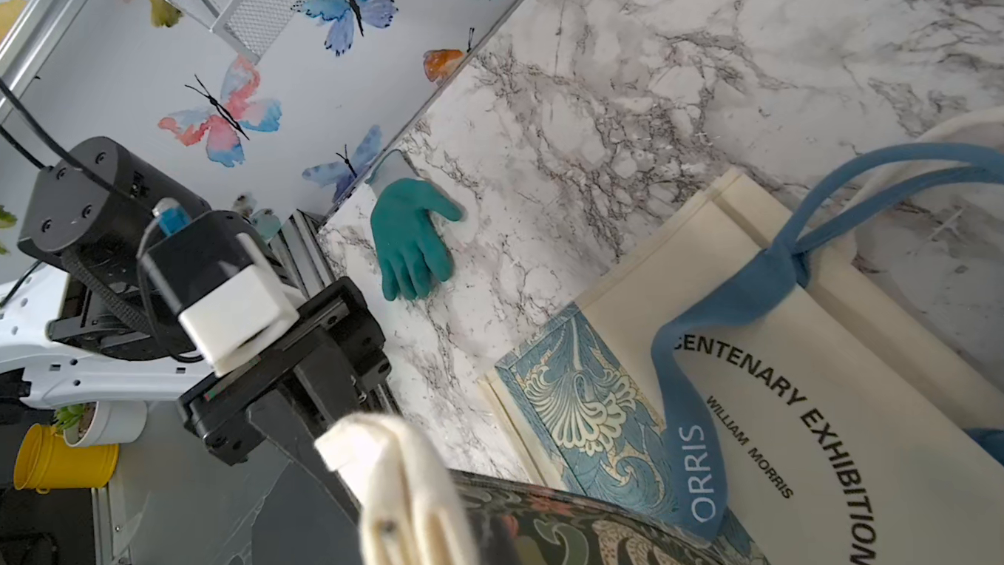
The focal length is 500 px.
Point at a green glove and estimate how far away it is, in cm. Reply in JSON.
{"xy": [410, 248], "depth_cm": 63.1}
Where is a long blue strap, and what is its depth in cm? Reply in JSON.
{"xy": [716, 313], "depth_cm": 41.5}
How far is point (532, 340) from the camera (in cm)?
48.5
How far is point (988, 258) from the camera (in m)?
0.355
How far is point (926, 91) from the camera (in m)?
0.406
